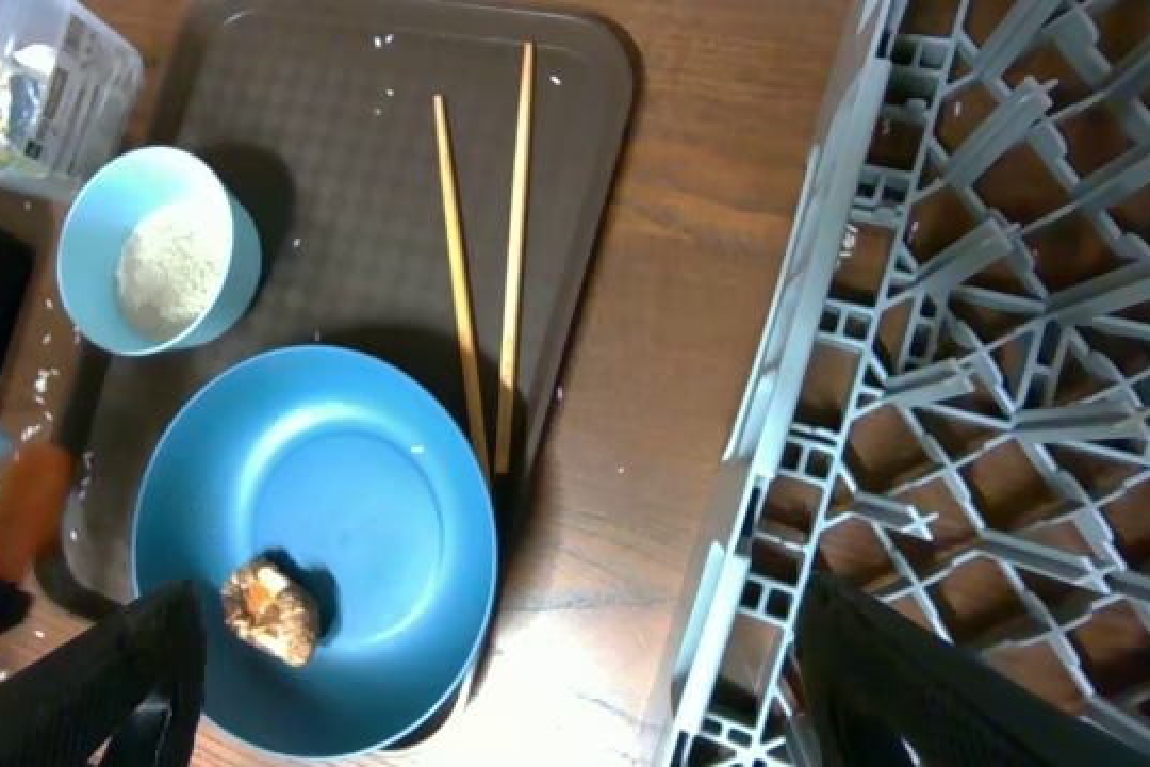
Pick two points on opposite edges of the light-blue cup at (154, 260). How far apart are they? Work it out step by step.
Real size ~ 12.1 cm
Opposite edges: (84, 189), (225, 331)
Size in the image = sqrt((225 - 84)**2 + (331 - 189)**2) = 200 px
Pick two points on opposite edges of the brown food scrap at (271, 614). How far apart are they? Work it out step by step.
Real size ~ 3.9 cm
Opposite edges: (250, 642), (296, 584)
Size in the image = sqrt((296 - 250)**2 + (642 - 584)**2) = 74 px
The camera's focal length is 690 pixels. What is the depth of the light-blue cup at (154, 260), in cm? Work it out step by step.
Depth = focal length * real size / size in the image = 690 * 12.1 / 200 = 41.7 cm
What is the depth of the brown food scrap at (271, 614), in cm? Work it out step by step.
Depth = focal length * real size / size in the image = 690 * 3.9 / 74 = 36.4 cm
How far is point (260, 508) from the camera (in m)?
0.398
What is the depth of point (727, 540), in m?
0.252
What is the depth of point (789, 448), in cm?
32.5
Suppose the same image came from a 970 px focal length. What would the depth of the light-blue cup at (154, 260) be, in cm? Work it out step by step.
Depth = focal length * real size / size in the image = 970 * 12.1 / 200 = 58.7 cm
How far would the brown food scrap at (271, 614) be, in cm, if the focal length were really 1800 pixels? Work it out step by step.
Depth = focal length * real size / size in the image = 1800 * 3.9 / 74 = 94.9 cm
